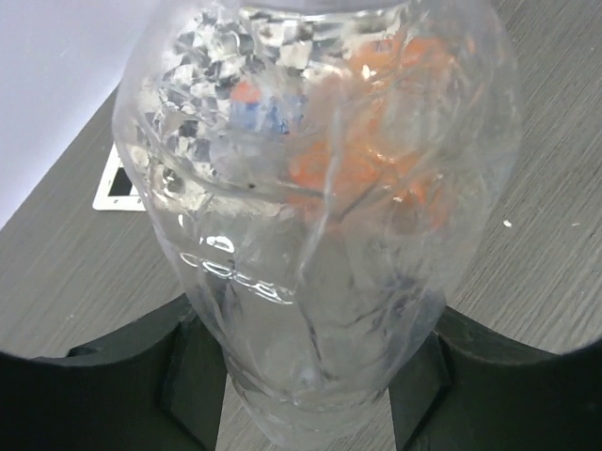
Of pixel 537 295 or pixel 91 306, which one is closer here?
pixel 537 295

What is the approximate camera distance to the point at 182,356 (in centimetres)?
8.7

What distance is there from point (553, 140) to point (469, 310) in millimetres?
129

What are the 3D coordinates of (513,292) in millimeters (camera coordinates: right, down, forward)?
(130, 41, 243)

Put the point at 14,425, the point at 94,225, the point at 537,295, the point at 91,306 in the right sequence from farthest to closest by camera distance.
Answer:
the point at 94,225
the point at 91,306
the point at 537,295
the point at 14,425

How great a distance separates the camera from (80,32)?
0.52m

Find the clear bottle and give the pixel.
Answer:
(319, 188)

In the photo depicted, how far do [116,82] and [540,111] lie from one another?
1.743 ft

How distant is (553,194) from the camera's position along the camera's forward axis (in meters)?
0.25

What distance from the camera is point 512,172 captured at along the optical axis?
270 mm

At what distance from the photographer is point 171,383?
8.1cm

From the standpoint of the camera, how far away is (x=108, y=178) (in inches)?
18.89

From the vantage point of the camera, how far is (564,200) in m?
0.25

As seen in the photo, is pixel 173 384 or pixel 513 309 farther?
pixel 513 309

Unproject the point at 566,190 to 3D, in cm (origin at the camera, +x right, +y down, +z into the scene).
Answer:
(16.9, -2.2, 25.1)

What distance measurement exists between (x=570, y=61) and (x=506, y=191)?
10.9 centimetres

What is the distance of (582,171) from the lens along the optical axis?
0.25 m

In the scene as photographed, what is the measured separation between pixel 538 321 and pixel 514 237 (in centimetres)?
5.4
